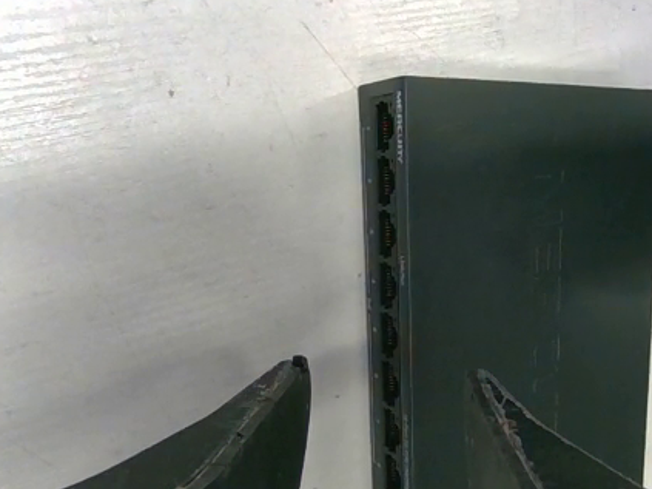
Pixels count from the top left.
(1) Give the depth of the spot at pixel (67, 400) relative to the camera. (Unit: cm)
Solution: Approximately 17.0 centimeters
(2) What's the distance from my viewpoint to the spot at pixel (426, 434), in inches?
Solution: Approximately 7.3 inches
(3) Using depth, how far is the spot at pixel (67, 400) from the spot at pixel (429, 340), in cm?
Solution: Approximately 9.4 centimeters
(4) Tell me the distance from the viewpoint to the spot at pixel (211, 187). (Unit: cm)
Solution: Approximately 18.0 centimeters
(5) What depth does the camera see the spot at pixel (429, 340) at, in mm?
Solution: Approximately 183 millimeters
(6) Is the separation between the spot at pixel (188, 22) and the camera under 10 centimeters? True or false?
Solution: False
